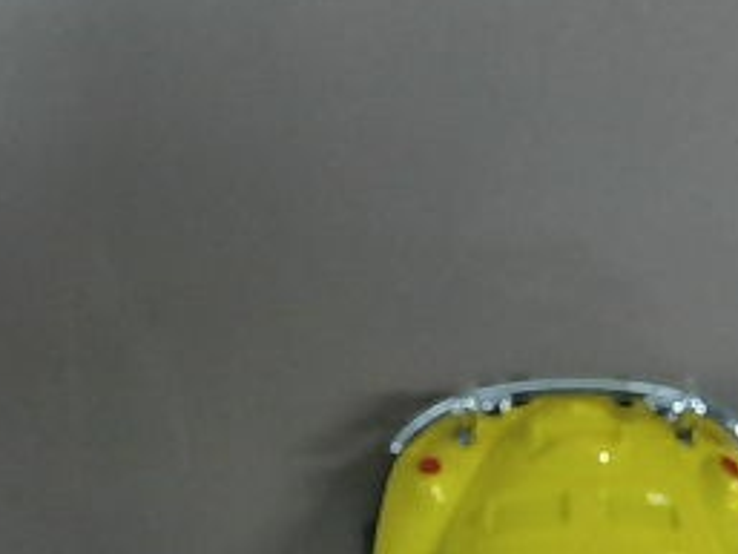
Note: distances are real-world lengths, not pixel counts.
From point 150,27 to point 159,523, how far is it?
6.0cm

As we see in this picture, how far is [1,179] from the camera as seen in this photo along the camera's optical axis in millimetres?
162

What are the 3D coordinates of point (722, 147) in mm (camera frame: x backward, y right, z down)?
(-159, 42, -16)

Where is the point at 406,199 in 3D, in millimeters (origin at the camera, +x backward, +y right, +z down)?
(-161, 5, -9)

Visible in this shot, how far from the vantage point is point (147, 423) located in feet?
0.540

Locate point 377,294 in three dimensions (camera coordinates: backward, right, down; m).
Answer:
(-0.162, 0.001, 0.002)

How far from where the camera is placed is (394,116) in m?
0.160

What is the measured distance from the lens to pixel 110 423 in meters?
0.165

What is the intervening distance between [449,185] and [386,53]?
0.017 m

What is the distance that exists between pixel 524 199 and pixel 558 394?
2.4 cm

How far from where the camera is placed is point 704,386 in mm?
162

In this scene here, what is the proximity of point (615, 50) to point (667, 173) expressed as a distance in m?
0.016

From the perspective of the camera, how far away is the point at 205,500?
0.542 feet

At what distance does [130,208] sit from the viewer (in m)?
0.162

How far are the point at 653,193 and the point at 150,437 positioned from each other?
0.224ft

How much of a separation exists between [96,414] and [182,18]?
0.048 meters

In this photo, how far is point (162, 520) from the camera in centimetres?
16.6

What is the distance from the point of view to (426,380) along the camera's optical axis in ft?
0.535
